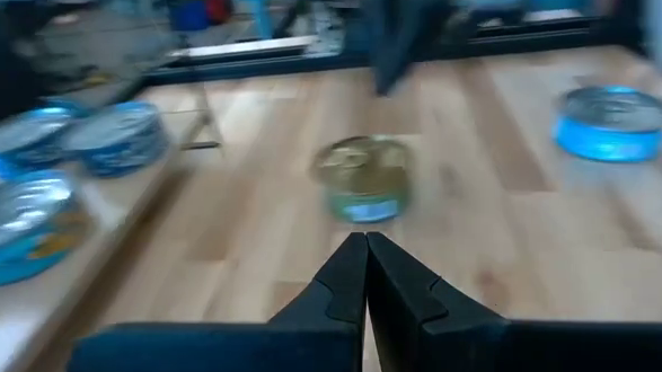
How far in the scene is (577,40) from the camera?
51.9 cm

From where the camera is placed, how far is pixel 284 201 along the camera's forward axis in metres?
0.341

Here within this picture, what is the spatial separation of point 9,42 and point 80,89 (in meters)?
0.585

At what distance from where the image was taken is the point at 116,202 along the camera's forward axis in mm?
300

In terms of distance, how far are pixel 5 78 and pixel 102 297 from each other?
10.779 ft

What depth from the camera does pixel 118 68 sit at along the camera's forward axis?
11.085 feet

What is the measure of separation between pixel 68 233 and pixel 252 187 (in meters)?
0.155

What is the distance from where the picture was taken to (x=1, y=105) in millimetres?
2605

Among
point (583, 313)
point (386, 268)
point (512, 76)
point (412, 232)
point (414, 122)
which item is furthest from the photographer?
point (512, 76)

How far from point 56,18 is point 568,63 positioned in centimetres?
424.3

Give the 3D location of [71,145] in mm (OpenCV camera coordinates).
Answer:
(-226, -35, 318)

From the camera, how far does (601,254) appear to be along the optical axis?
0.247 m

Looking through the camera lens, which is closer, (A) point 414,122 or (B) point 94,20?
(A) point 414,122

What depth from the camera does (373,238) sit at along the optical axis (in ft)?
0.333

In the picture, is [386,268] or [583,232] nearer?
[386,268]

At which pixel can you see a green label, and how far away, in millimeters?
(364, 178), 291 millimeters

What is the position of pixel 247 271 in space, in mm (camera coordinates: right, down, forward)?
(-64, 66, 282)

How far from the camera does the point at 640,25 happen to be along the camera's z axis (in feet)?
1.582
